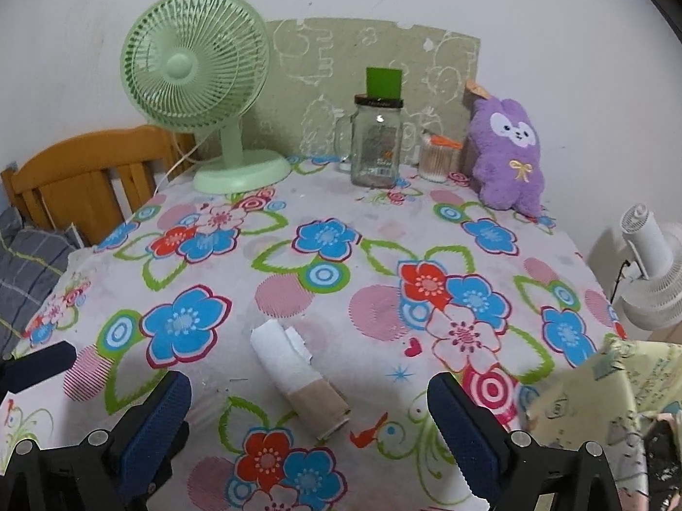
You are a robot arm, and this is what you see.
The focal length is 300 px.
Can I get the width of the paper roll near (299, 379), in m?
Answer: About 0.027 m across.
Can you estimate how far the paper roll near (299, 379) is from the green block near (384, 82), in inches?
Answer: I get 15.1 in.
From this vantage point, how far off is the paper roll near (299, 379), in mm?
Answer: 187 mm or so.
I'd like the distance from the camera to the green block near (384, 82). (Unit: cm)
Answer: 32.4 cm or so.
